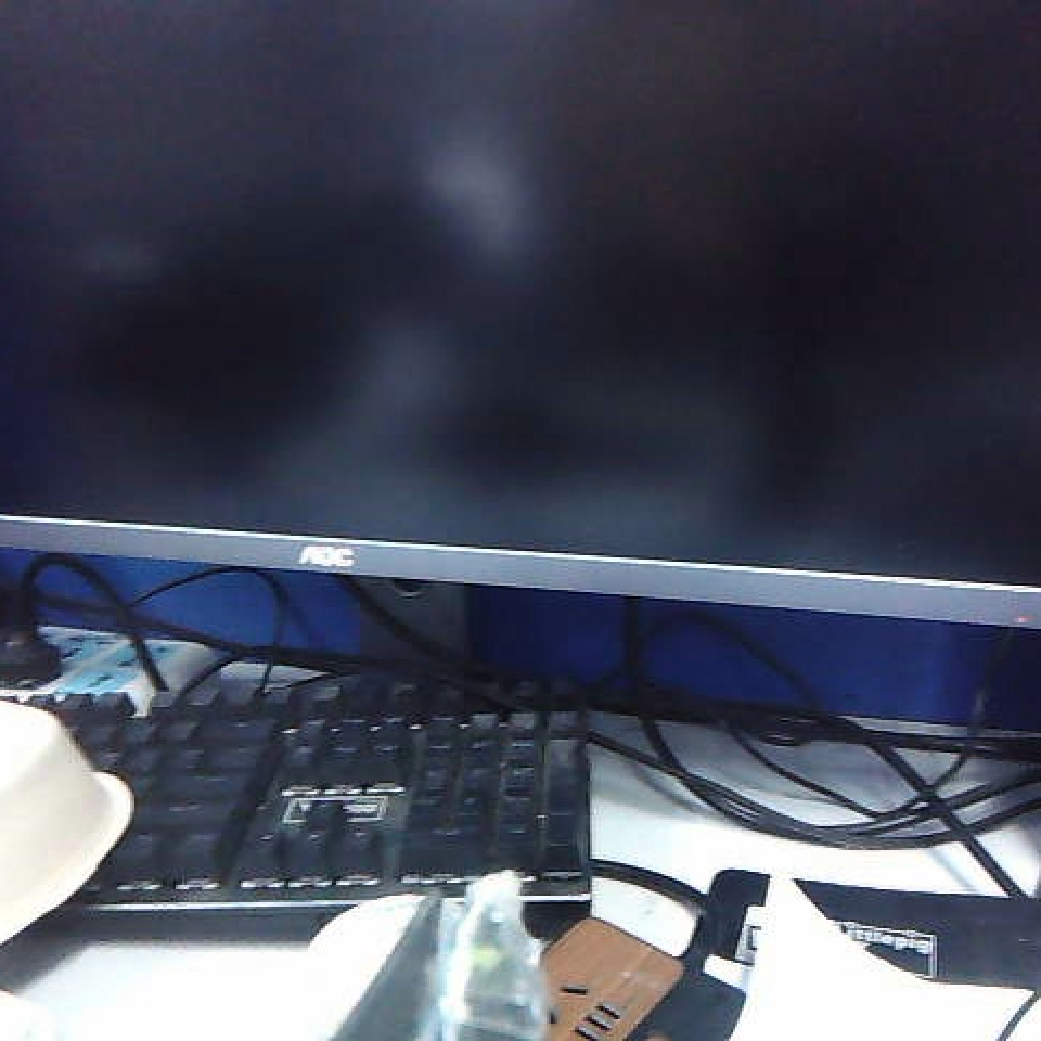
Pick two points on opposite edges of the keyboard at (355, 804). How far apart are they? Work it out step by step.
Actual size ≈ 19.2 cm
Edges: (136, 806), (587, 802)
Size in pixels = √((587 - 136)² + (806 - 802)²) = 451 px
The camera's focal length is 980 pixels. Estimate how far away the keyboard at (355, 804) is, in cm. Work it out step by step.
Distance from the camera = focal length × actual size / size in pixels = 980 × 19.2 / 451 = 41.7 cm
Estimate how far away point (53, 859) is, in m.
0.37
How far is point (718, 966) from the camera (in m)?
0.38
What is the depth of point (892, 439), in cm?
36.6
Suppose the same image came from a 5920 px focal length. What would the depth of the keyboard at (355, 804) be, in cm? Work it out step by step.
Distance from the camera = focal length × actual size / size in pixels = 5920 × 19.2 / 451 = 252.0 cm
